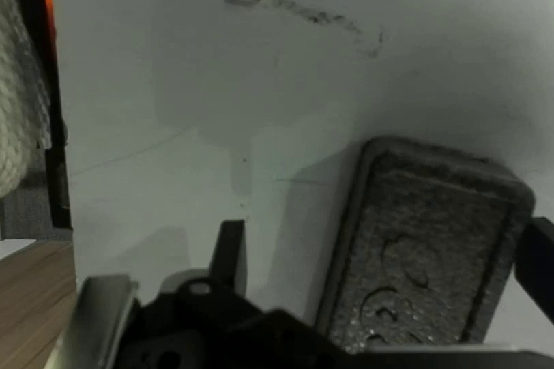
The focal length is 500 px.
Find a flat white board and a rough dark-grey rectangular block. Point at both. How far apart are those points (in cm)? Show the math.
Flat white board: pixel (130, 109), depth ≈ 19.0 cm
Rough dark-grey rectangular block: pixel (424, 232), depth ≈ 16.8 cm
Difference in the image plane ≈ 11.5 cm
Depth difference = 19.0 − 16.8 = 2.2 cm
Straight-line distance = √(difference in the image plane² + depth difference²) = √(11.5² + 2.2²) = 11.7 cm
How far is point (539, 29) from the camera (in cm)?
16.5
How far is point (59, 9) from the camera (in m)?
0.186
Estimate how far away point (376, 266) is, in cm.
17.2
